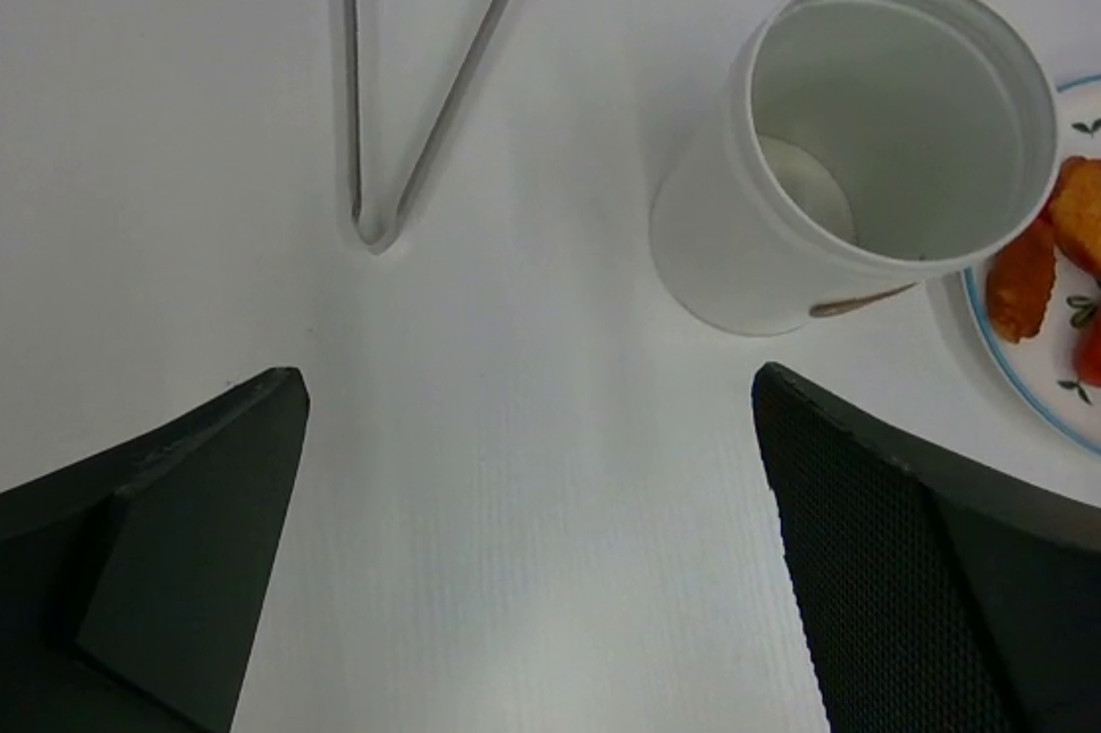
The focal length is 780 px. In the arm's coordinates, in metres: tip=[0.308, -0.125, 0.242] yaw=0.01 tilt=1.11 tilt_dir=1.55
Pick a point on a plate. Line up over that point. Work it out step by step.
Plate: pixel (1098, 105)
Going straight down, the gripper lands at: (506, 439)
Gap right in the image ≈ 0.309 m
Gap up in the image ≈ 0.169 m
Image right, in the arm's axes = (cos(yaw), sin(yaw)) = (cos(0.01), sin(0.01)) = (1.000, 0.010)
Image up, in the arm's axes = (-sin(yaw), cos(yaw)) = (-0.010, 1.000)
Move = gap right · image right + gap up · image up = 0.309 · (1.000, 0.010) + 0.169 · (-0.010, 1.000) = (0.307, 0.172) m
Target = tip + move = (0.308, -0.125) + (0.307, 0.172) = (0.615, 0.047) m
Distance to move = √(0.307² + 0.172²) = 0.352 m
Already lined up (within 0.02 m)? 0.352 ≥ 0.02, so no
